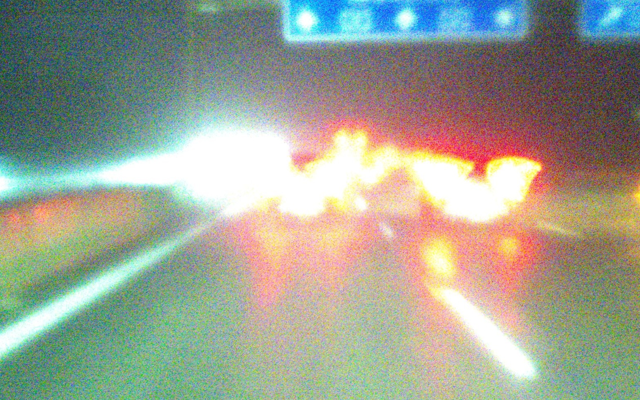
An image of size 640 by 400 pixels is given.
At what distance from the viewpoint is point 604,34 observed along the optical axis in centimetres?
5367

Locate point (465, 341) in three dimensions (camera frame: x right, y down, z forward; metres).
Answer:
(1.21, 1.18, 11.87)

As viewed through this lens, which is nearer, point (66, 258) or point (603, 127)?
point (66, 258)

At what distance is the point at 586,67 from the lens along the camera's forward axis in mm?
53972

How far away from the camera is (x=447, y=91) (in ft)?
177

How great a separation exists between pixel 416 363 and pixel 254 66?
43843mm

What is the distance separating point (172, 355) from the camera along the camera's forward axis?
11.1m

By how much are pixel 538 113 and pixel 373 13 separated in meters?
7.33

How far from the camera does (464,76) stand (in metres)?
53.9

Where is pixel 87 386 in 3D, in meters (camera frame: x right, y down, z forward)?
(-1.55, 1.24, 9.54)

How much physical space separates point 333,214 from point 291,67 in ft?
82.2

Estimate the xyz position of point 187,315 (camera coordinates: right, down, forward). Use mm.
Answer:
(-1278, 1110, 13798)

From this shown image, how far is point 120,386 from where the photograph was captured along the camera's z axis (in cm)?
947

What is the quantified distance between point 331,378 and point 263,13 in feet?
147

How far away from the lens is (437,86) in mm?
53918

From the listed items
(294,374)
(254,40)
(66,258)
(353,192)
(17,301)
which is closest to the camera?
(294,374)

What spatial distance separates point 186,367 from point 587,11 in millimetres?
45570

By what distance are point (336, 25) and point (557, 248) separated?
1196 cm

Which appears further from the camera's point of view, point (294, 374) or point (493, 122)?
point (493, 122)

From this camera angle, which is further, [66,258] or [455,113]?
[455,113]

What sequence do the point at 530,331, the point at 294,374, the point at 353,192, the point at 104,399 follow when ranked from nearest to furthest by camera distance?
the point at 104,399 → the point at 294,374 → the point at 530,331 → the point at 353,192

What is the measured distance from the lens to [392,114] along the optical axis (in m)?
54.1

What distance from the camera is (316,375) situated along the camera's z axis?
9.97 m
